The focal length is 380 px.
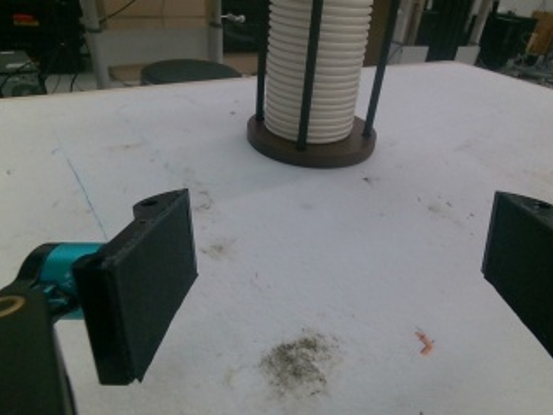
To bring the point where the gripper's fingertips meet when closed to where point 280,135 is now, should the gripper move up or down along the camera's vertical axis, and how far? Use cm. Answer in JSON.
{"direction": "up", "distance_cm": 6.3}

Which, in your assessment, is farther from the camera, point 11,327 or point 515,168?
point 515,168

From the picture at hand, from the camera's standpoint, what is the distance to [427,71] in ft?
1.92

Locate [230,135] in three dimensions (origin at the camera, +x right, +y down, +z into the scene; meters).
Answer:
(-0.037, -0.060, 0.318)

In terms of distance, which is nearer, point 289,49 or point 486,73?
point 289,49

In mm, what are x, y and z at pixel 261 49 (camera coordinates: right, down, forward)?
(-11, -121, 288)

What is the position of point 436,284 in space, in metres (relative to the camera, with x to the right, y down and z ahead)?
(0.081, 0.039, 0.184)

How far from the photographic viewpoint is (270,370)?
5.56 inches

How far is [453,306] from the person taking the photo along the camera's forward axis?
0.565ft

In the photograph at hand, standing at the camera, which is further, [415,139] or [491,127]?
[491,127]

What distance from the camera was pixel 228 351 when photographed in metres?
0.15

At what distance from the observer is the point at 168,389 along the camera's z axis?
133 mm

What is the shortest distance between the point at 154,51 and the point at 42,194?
1737 mm

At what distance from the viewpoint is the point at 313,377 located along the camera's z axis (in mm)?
139

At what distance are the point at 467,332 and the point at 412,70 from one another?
0.52 m

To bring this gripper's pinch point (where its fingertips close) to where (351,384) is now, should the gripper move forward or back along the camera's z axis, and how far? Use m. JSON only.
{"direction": "forward", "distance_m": 0.025}

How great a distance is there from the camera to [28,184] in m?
0.24

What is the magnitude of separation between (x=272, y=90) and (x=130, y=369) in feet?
0.80

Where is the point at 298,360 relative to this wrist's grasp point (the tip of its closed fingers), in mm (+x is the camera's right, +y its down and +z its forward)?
(-10, 52, 33)

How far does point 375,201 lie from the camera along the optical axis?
24.6 centimetres

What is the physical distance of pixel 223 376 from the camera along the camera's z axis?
0.455ft

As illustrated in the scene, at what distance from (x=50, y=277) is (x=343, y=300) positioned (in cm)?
12.4

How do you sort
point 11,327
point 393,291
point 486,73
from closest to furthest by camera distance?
point 11,327 → point 393,291 → point 486,73

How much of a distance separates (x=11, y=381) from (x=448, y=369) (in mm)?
146

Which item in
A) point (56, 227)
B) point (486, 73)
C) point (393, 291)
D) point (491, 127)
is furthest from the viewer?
point (486, 73)

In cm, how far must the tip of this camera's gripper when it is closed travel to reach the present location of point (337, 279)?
7.7

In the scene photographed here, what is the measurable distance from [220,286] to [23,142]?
0.20 m
